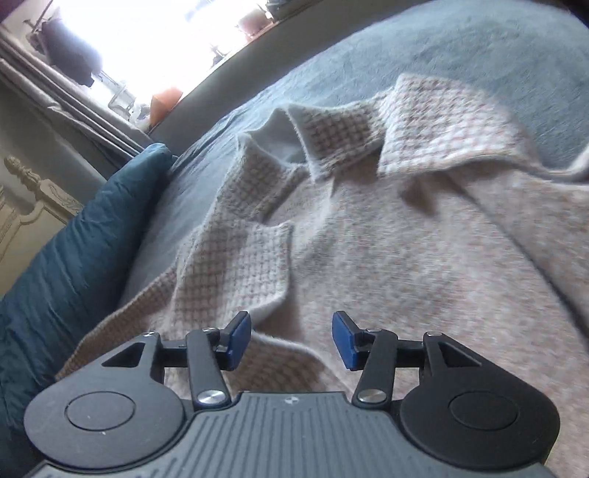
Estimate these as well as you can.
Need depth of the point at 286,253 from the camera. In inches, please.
It's about 11.8 in away.
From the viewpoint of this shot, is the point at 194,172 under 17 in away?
No
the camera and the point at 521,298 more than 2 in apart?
Yes
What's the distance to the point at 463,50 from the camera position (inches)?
The point at 463,50 sits about 12.6 in away.
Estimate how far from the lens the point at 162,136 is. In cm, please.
That's 146.2 cm.
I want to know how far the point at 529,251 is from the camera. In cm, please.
About 11.3 cm.
